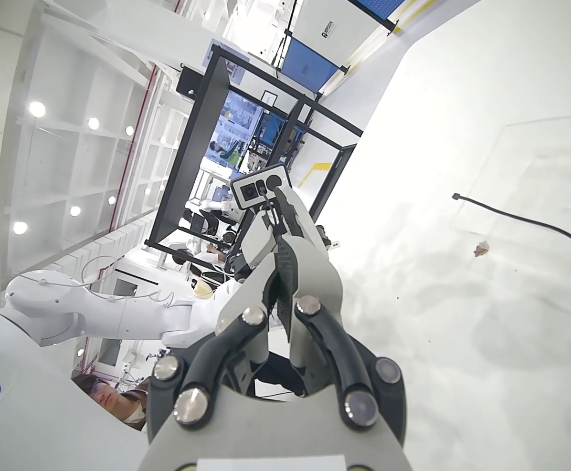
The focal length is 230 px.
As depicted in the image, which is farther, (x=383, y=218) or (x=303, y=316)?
(x=383, y=218)

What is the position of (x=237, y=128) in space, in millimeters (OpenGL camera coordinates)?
(-723, 1523, -3337)

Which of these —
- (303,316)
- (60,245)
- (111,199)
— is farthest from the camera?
(111,199)

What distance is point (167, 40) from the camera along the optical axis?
2.677 metres

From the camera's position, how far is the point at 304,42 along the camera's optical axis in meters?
3.555

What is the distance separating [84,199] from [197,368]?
183.47 inches

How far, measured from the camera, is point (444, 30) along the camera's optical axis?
391mm

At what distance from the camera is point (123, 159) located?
159.18 inches

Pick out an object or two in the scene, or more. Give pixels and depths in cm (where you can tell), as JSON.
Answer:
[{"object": "zip tie", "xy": [516, 218]}, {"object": "small brown scrap", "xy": [481, 247], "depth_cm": 19.8}]

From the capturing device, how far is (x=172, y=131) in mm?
4419

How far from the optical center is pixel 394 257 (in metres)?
0.295

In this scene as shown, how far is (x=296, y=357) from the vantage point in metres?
0.090

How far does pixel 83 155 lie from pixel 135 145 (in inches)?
33.17

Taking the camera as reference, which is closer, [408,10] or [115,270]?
[408,10]

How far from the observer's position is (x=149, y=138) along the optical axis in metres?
3.925

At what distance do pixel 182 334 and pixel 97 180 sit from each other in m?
4.383

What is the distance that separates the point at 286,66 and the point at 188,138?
393.7 centimetres

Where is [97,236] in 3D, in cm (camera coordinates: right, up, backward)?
(-338.8, -4.6, -403.0)
